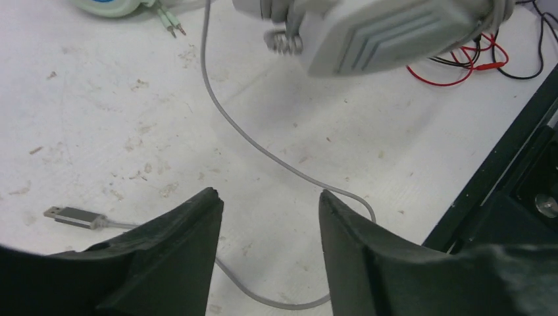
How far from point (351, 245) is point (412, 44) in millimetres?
120

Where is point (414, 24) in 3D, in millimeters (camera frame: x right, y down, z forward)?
(67, -67, 138)

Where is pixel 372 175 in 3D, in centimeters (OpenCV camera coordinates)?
(11.0, 1.6, 33.1)

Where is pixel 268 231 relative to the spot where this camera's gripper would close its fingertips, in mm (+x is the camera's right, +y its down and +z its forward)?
(-4, 54, 141)

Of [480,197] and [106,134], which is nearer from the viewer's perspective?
[106,134]

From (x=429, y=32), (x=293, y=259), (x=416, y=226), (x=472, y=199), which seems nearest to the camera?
(x=429, y=32)

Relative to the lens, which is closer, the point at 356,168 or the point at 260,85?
the point at 356,168

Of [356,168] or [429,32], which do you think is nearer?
[429,32]

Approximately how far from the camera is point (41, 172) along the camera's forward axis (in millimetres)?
280

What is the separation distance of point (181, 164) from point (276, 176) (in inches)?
4.03

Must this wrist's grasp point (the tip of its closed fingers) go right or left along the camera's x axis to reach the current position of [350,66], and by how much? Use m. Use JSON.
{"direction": "right", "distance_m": 0.047}

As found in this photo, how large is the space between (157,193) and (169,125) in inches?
3.10

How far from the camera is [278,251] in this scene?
0.28 m

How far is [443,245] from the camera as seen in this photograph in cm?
31.2

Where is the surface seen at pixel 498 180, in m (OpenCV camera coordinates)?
(0.282, 0.025, 0.359)

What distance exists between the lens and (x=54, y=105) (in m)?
0.31

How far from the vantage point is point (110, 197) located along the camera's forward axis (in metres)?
0.28

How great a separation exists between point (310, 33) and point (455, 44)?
0.08 m

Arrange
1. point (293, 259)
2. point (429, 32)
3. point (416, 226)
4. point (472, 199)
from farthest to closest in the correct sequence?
1. point (472, 199)
2. point (416, 226)
3. point (293, 259)
4. point (429, 32)

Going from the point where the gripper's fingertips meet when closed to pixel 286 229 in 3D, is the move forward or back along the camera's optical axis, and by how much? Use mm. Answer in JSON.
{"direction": "forward", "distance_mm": 145}

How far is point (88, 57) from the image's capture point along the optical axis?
1.095 feet

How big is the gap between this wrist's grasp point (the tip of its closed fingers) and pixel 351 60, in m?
0.09

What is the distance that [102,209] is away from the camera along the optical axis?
0.28 m

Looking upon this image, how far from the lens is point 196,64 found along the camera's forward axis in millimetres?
352

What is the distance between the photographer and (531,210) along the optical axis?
1.114 ft

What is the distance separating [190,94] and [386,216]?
0.27 meters

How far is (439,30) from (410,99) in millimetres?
257
